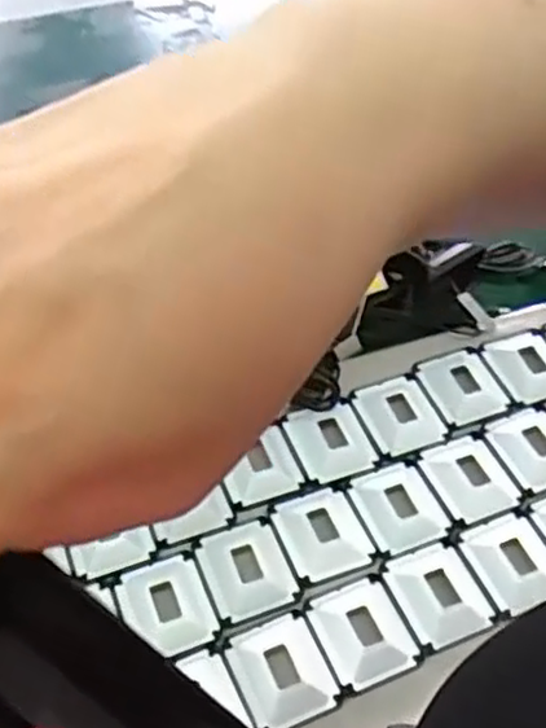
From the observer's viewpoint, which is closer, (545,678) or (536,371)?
(545,678)

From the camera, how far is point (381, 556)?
678 millimetres

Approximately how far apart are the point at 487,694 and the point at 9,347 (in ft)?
0.625

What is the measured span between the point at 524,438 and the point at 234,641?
1.020 ft

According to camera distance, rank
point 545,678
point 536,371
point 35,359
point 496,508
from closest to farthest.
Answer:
point 35,359 → point 545,678 → point 496,508 → point 536,371

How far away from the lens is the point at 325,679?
0.614 metres

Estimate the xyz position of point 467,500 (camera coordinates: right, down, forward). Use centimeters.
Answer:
(16.3, 11.5, 71.3)

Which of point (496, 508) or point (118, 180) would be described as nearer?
point (118, 180)

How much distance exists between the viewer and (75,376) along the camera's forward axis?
110 mm

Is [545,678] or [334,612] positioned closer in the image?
[545,678]

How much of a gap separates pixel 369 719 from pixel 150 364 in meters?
0.537

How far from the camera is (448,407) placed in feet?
2.563

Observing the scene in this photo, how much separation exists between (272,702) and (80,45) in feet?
3.246

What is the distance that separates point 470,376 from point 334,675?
314 mm

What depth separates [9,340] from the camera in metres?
0.109

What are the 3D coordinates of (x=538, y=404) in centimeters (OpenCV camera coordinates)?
(24.5, 3.9, 79.2)

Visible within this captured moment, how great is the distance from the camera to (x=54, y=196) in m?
0.124

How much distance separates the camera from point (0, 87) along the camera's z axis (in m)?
1.186

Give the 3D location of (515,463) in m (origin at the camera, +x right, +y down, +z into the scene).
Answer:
(0.212, 0.087, 0.747)

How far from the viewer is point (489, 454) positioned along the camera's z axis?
2.454ft

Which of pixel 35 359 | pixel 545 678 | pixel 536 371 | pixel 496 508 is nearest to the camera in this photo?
pixel 35 359

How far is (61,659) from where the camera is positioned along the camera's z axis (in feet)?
0.600

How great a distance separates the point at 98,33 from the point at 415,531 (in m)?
0.893
